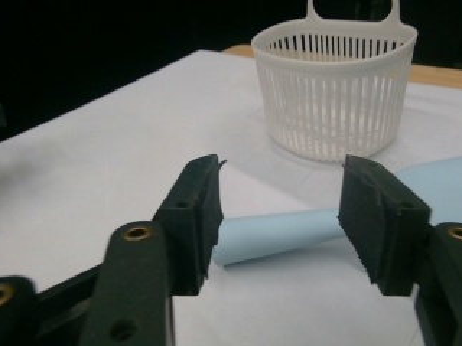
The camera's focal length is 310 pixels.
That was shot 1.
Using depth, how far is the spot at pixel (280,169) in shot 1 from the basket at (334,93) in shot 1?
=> about 0.086 metres
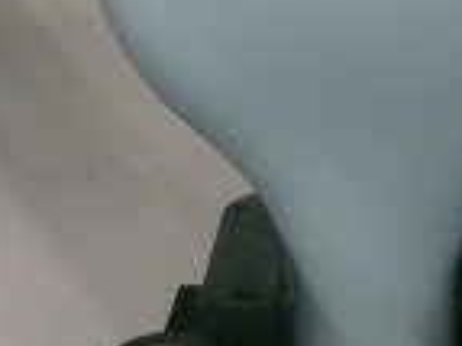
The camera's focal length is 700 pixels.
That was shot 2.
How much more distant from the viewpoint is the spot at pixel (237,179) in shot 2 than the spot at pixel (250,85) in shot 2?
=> about 0.132 metres
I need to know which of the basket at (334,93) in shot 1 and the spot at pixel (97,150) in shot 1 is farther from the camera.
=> the spot at pixel (97,150) in shot 1
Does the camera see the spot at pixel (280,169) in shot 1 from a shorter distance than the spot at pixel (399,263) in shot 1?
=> no
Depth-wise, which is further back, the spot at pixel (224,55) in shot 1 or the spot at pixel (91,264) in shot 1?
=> the spot at pixel (224,55) in shot 1
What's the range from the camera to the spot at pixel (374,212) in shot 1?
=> about 0.078 metres
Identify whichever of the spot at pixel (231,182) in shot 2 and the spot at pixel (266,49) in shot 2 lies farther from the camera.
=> the spot at pixel (231,182) in shot 2
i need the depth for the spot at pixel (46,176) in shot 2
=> about 0.220 metres
